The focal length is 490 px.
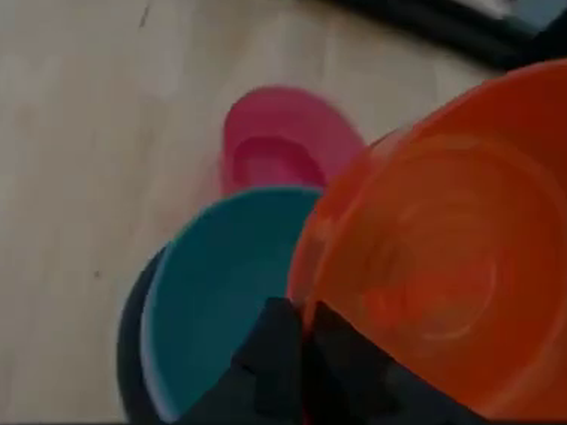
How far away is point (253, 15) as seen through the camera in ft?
1.56

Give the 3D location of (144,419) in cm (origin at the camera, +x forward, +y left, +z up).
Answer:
(21.8, 6.5, -9.7)

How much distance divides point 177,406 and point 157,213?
0.17m

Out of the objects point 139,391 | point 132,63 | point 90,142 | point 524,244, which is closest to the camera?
point 524,244

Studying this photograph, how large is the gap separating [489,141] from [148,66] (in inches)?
12.85

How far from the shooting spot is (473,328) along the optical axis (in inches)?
5.98

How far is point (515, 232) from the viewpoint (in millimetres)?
150

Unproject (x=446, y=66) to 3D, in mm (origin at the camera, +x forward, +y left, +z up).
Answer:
(555, -180, 162)

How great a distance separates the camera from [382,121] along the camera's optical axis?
1.559 ft

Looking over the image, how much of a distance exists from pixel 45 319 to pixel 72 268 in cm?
3.6

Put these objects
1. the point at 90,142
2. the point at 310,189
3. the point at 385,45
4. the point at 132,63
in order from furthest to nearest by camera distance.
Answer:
the point at 385,45, the point at 132,63, the point at 90,142, the point at 310,189

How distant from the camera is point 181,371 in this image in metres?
0.22

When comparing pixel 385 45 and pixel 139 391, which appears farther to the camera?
pixel 385 45

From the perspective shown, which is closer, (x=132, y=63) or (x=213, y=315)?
(x=213, y=315)

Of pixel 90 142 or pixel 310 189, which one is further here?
pixel 90 142

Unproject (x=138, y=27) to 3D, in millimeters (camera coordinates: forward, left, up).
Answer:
(415, 125, 158)

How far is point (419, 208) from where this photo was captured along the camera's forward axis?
139 mm

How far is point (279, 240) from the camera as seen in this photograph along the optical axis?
267 mm

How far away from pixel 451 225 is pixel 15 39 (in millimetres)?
363

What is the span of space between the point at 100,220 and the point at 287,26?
0.28 meters

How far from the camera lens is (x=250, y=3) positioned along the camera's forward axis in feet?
1.58

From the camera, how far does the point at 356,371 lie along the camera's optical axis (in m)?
0.07

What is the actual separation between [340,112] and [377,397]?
14.75 inches
